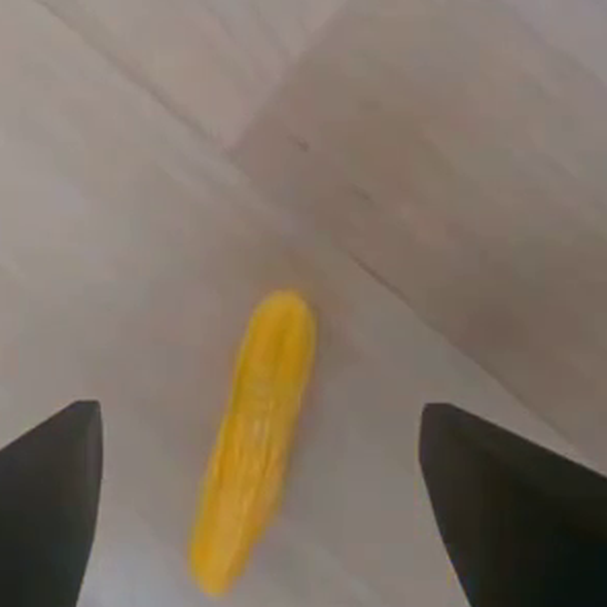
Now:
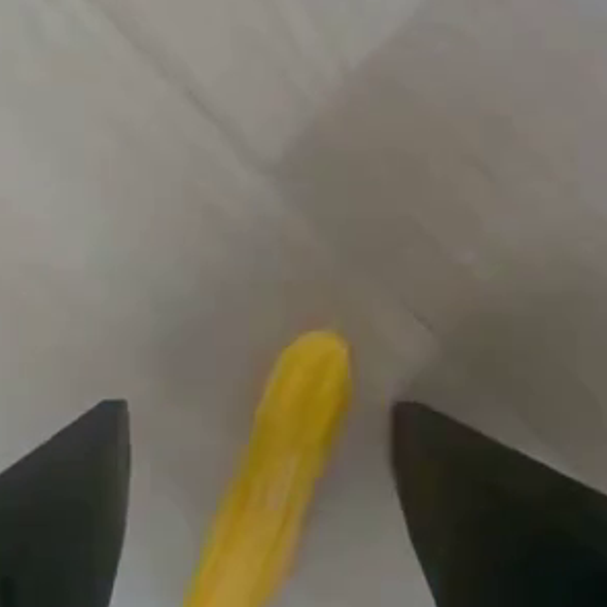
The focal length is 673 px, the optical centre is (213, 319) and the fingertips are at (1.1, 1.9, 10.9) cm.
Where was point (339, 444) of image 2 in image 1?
[313, 387]
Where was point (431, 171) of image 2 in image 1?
[372, 146]
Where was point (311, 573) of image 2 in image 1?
[300, 504]
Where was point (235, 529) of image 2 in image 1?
[225, 469]
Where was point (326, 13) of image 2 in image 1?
[266, 13]
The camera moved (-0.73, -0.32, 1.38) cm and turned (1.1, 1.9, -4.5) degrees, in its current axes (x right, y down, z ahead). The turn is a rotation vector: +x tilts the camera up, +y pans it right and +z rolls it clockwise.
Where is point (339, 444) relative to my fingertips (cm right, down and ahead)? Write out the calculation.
Match in image 1: (313, 387)
Lens distortion: small
Corrected for the turn = (313, 387) rotated by (-1.1, -1.9, 4.5) degrees = (284, 407)
Parallax in x = 284 - 339 = -55 px
Pixels from centre = 284 - 213 = 71 px
Depth = (focal length * move right - pixels from centre * move ahead) / parallax = (673 * (-0.73) - 71 * 1.38) / (-55) = (-491.29 - 97.98) / (-55) = -589.27 / (-55) = 10.7 cm
Right of the camera = (x - centre x) * depth / focal length = (339 - 213) * 10.7 / 673 = 2.0 cm
Down from the camera = (y - centre y) * depth / focal length = (444 - 319) * 10.7 / 673 = 2.0 cm
Offset = (right, down, depth) - fingertips = (2.0, 2.0, 10.7) - (1.1, 1.9, 10.9) = (0.9, 0.1, -0.2) cm
If I closed now, would that point be between the fingertips? yes
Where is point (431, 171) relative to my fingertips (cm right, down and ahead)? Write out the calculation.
Match in image 1: (372, 146)
Lens distortion: small
Corrected for the turn = (372, 146) rotated by (-1.1, -1.9, 4.5) degrees = (360, 173)
Parallax in x = 360 - 431 = -71 px
Pixels from centre = 360 - 213 = 147 px
Depth = (focal length * move right - pixels from centre * move ahead) / parallax = (673 * (-0.73) - 147 * 1.38) / (-71) = (-491.29 - 202.86) / (-71) = -694.15 / (-71) = 9.8 cm
Right of the camera = (x - centre x) * depth / focal length = (431 - 213) * 9.8 / 673 = 3.2 cm
Down from the camera = (y - centre y) * depth / focal length = (171 - 319) * 9.8 / 673 = -2.2 cm
Offset = (right, down, depth) - fingertips = (3.2, -2.2, 9.8) - (1.1, 1.9, 10.9) = (2.1, -4.1, -1.1) cm
If I closed now, would that point be between the fingertips? no
